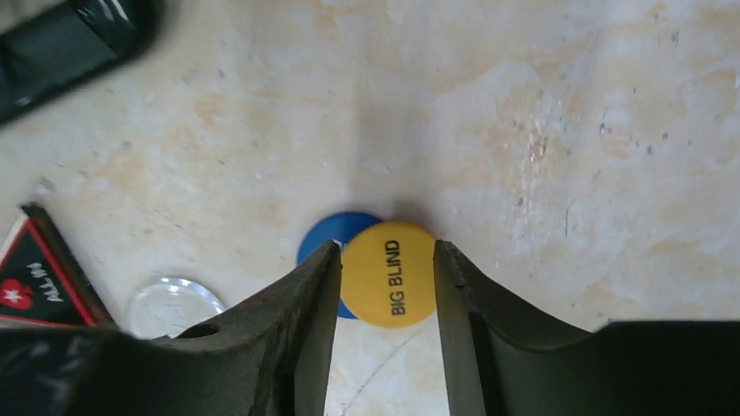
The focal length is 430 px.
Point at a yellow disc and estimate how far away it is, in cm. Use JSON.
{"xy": [386, 256], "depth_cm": 17.5}
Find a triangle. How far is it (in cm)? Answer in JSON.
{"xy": [32, 295], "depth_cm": 19.0}
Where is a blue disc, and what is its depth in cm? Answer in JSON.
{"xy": [343, 225], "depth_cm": 18.0}
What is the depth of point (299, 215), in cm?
18.3
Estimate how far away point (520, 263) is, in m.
0.184
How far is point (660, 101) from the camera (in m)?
0.165
